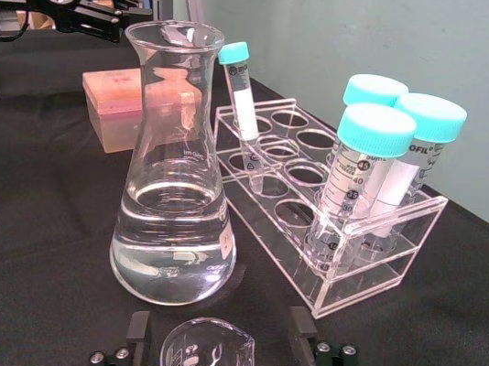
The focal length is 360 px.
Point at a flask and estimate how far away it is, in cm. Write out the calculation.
Location: (172, 205)
Edges: (173, 20), (173, 306)
Span in pixels = 306 - 20 = 286 px
Actual span ≈ 16.0 cm
Distance = focal length * actual span / span in pixels = 360 * 16.0 / 286 = 20.1 cm
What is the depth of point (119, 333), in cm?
20.8
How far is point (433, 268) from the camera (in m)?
0.27
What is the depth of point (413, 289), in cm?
25.1
